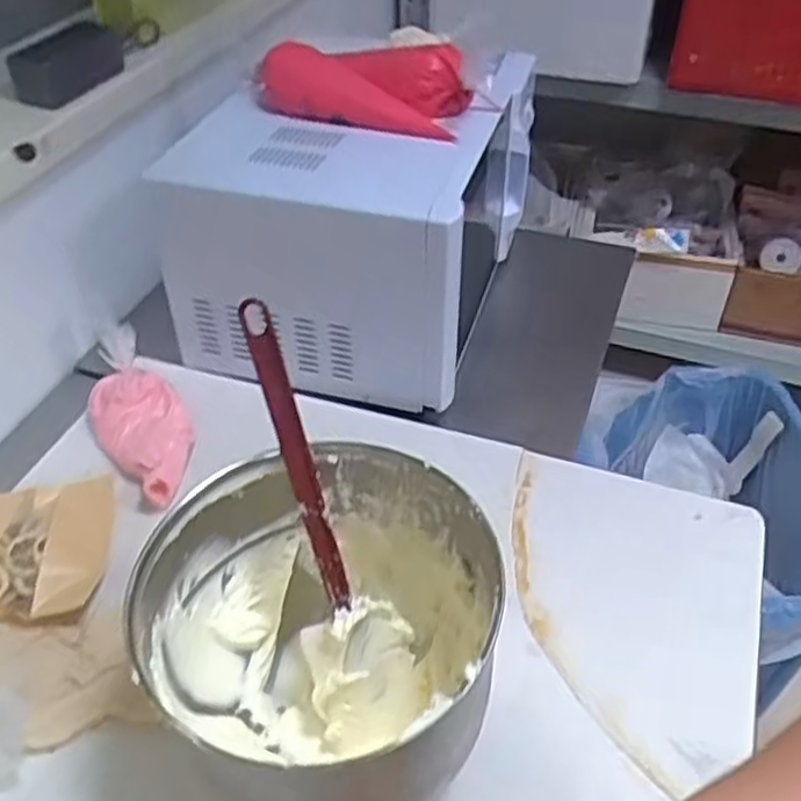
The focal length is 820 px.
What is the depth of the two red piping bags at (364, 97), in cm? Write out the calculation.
Edge pixels: (259, 89), (473, 92)
Actual span ≈ 23.1 cm
Span in the image = sqrt((473 - 259)^2 + (92 - 89)^2) = 214 px
Distance from the camera = focal length * actual span / span in the image = 820 * 23.1 / 214 = 88.5 cm
